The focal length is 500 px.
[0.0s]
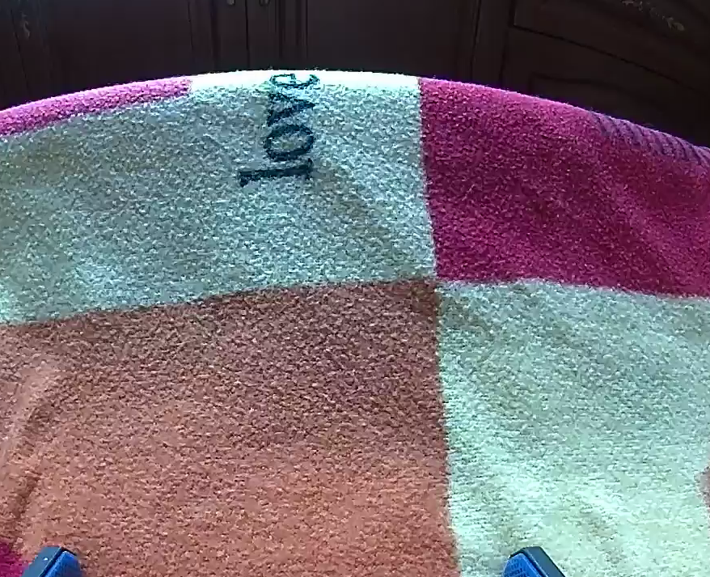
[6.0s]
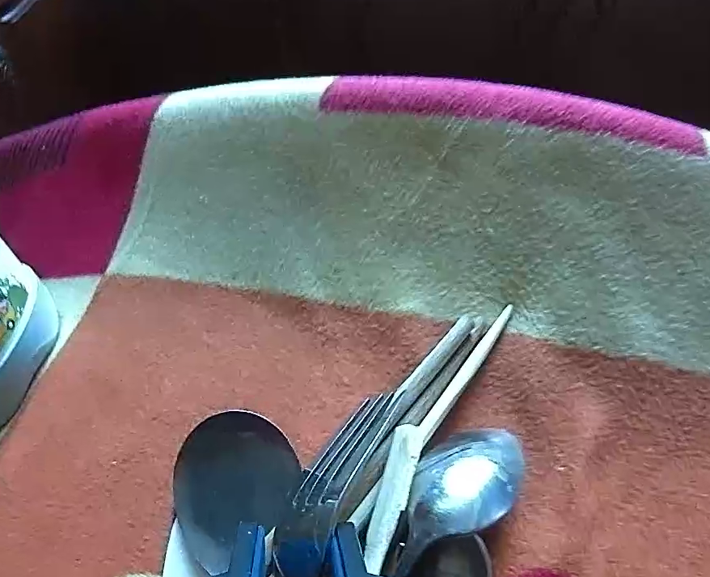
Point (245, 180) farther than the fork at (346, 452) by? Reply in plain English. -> Point (245, 180) sits 9.4 cm further back.
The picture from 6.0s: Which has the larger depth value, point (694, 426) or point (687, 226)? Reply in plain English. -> The farther one is point (687, 226).
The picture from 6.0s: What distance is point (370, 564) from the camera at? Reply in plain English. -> Roughly 10.3 cm from the viewpoint.
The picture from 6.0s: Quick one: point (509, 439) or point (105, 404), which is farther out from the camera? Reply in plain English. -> I'd go with point (105, 404).
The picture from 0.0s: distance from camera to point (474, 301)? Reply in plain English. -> It's about 15.1 cm away.
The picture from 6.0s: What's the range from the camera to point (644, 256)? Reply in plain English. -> I'd estimate 15.9 cm.
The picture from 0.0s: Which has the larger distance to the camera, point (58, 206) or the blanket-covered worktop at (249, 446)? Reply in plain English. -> Point (58, 206), by depth.
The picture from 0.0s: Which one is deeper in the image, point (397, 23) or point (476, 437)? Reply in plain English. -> I'd go with point (397, 23).
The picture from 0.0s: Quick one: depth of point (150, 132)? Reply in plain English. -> Approximately 16.7 cm.
